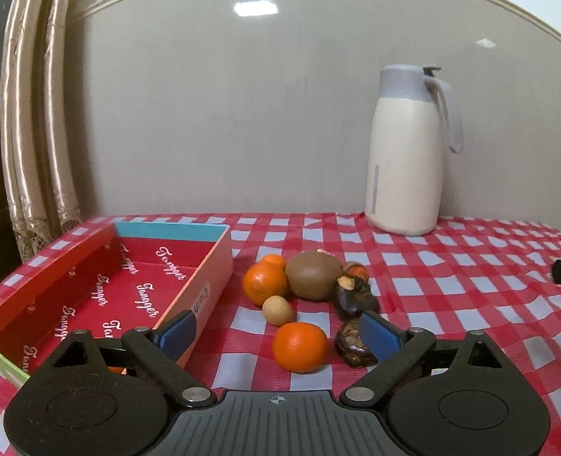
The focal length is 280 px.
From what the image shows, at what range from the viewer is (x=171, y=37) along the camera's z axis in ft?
1.436

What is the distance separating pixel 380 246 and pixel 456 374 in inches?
12.81

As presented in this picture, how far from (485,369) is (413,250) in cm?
32.8

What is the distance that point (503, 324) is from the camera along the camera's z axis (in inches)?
7.82

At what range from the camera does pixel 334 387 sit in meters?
0.168

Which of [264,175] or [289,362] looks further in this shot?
[264,175]

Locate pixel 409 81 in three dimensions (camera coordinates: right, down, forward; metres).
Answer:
(0.185, -0.215, 0.330)

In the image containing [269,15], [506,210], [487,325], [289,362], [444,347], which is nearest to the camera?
[444,347]

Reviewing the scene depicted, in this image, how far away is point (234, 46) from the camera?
1.452 feet

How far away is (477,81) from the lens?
1.331ft

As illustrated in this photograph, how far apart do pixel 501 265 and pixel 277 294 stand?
12.77 inches

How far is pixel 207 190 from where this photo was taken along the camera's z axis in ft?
1.813

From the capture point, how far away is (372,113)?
0.467m

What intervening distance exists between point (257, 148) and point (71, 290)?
0.398m

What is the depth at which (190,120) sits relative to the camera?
0.503 meters

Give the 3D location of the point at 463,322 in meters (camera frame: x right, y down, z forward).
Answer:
(0.178, 0.088, 0.215)

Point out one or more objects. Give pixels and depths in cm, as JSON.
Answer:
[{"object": "small tan fruit", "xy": [277, 309], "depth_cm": 22.3}, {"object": "brown round fruit", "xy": [313, 275], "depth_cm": 25.3}, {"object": "orange mandarin", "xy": [300, 347], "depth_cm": 17.1}, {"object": "red open box", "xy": [102, 287], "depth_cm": 27.3}]

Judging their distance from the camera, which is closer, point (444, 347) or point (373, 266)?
point (444, 347)
